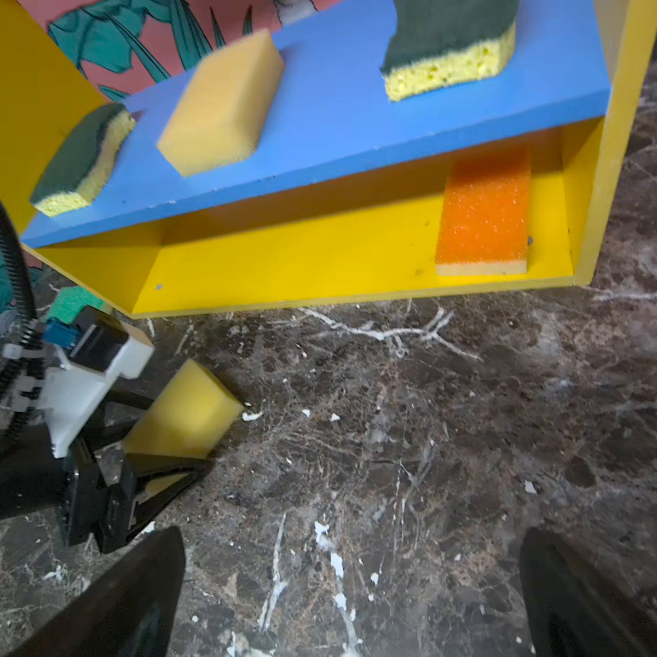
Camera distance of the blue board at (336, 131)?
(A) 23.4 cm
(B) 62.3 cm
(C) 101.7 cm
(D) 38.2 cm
(A) 23.4 cm
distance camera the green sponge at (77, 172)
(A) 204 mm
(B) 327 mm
(B) 327 mm
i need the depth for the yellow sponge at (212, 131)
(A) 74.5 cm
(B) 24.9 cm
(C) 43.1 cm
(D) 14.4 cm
(B) 24.9 cm
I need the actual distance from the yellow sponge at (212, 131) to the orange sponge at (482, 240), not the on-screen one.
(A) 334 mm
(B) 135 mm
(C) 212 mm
(C) 212 mm
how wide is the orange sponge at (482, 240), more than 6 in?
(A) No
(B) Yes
(A) No
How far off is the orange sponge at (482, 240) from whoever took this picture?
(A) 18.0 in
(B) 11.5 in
(B) 11.5 in
